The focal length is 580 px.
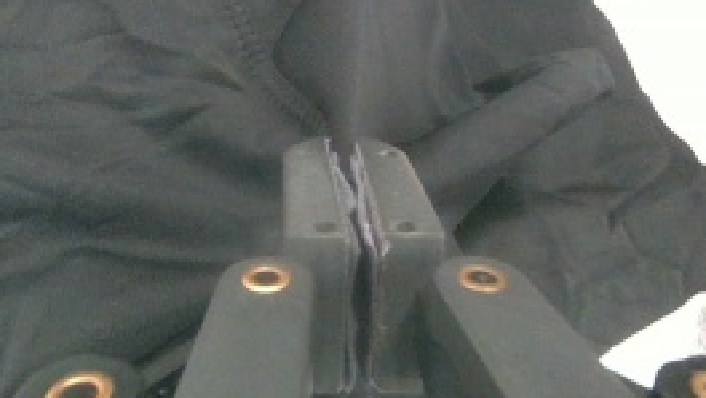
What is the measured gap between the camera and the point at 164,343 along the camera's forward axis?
0.13m

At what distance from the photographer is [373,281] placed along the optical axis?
84mm

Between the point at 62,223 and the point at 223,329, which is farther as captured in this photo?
the point at 62,223

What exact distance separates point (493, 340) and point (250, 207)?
0.329 feet

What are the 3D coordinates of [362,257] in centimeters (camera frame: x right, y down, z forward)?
(0.1, 0.9, 9.0)

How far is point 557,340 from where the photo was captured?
2.61 inches

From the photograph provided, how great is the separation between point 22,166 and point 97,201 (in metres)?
0.02

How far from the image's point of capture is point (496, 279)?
0.252 ft

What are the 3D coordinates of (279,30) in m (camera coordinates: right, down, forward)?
(-0.021, -0.048, 0.162)

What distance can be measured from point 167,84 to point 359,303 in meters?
0.09

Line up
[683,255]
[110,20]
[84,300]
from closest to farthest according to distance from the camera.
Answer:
[84,300] < [110,20] < [683,255]

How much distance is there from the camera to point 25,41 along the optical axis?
146 mm

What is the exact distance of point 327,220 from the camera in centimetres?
8.4

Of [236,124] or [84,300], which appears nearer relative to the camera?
[84,300]

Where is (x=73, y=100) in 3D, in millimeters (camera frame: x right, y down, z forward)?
(-73, -26, 143)

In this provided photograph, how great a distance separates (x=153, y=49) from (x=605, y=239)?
6.70 inches

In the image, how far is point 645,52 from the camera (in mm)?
343

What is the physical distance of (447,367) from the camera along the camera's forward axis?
74 millimetres

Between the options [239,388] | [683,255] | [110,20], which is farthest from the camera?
[683,255]

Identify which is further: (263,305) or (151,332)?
(151,332)

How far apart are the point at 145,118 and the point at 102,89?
0.01 metres

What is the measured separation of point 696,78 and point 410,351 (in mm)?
342

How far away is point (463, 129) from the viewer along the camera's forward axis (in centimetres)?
18.7
